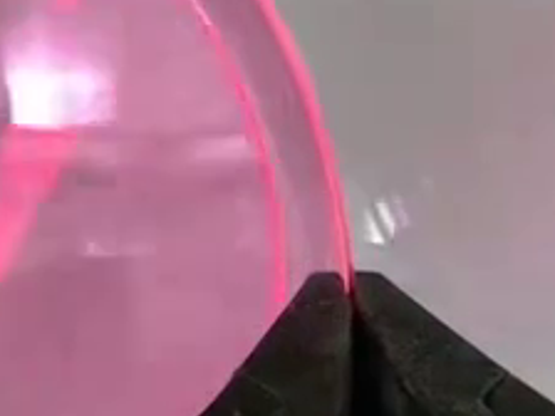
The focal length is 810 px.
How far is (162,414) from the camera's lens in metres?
0.148

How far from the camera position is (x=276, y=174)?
13.5 centimetres

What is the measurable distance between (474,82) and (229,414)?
153 millimetres

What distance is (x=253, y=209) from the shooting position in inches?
5.39

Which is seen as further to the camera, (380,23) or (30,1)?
(380,23)

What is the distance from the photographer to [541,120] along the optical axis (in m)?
0.191

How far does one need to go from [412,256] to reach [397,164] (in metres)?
0.025

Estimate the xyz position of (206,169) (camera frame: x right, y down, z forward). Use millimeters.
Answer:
(-12, -7, 140)

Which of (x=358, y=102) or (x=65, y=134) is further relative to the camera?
(x=358, y=102)

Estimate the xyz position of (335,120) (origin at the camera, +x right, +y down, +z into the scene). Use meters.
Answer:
(0.017, -0.026, 0.232)

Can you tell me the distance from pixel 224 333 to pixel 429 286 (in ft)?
0.296

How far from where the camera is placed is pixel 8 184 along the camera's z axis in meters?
0.162

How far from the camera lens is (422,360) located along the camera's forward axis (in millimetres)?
80

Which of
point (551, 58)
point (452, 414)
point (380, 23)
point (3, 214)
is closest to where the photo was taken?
point (452, 414)

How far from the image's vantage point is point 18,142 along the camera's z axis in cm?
15.9

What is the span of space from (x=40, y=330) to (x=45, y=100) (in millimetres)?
46

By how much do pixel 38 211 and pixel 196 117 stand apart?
0.135 feet

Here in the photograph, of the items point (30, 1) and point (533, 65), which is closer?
point (30, 1)

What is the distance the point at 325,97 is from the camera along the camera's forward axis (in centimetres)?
23.3

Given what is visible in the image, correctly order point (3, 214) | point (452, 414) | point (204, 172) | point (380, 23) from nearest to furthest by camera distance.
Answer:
point (452, 414) → point (204, 172) → point (3, 214) → point (380, 23)

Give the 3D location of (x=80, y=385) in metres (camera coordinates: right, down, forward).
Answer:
(-0.038, 0.034, 0.156)

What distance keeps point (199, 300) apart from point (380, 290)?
0.165 feet

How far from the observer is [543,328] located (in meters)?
0.195
